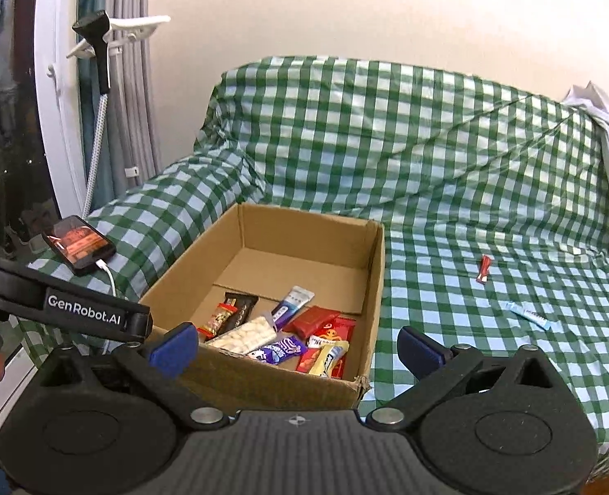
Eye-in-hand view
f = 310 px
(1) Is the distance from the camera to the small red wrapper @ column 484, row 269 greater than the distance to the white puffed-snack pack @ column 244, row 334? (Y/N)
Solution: Y.
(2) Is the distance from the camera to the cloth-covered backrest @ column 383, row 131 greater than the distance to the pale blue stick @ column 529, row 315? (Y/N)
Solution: Y.
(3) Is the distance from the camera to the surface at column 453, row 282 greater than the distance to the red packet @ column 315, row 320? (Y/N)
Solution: Y.
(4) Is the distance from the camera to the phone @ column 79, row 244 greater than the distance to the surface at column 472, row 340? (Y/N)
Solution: N.
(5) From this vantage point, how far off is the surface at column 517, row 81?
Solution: The surface at column 517, row 81 sits 713 millimeters from the camera.
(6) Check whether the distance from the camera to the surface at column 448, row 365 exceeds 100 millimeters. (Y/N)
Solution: N.
